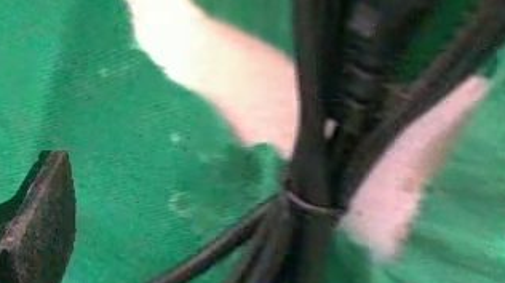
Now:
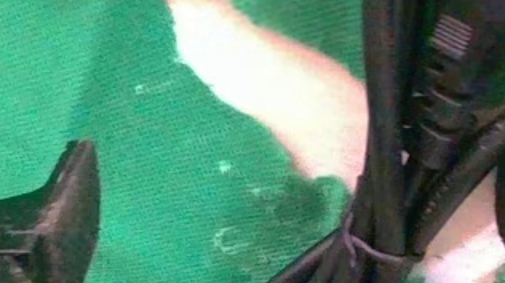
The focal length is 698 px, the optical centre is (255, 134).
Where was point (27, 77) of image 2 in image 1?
[10, 66]
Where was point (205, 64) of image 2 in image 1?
[158, 50]
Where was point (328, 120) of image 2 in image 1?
[264, 95]
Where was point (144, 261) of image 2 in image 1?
[111, 227]
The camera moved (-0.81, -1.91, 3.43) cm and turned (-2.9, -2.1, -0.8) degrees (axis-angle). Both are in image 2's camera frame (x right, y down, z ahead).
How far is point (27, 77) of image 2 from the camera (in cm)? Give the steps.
Same point in image 1: (10, 66)
Lens distortion: small
Corrected for the turn = (10, 66) rotated by (2.9, 2.1, 0.8) degrees = (38, 28)
Disparity in y = 28 − 77 = -49 px
Pixels from centre = 28 − 134 = -106 px
Depth = (focal length × move down − pixels from centre × move ahead) ÷ disparity = (698 × (-1.91) − (-106) × 3.43) ÷ (-49) = (-1333.18 − (-363.58)) ÷ (-49) = -969.6 ÷ (-49) = 19.8 cm
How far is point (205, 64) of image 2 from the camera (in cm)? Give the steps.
Same point in image 1: (158, 50)
Lens distortion: small
Corrected for the turn = (158, 50) rotated by (2.9, 2.1, 0.8) degrees = (185, 13)
Disparity in y = 13 − 64 = -51 px
Pixels from centre = 13 − 134 = -121 px
Depth = (focal length × move down − pixels from centre × move ahead) ÷ disparity = (698 × (-1.91) − (-121) × 3.43) ÷ (-51) = (-1333.18 − (-415.03)) ÷ (-51) = -918.15 ÷ (-51) = 18.0 cm
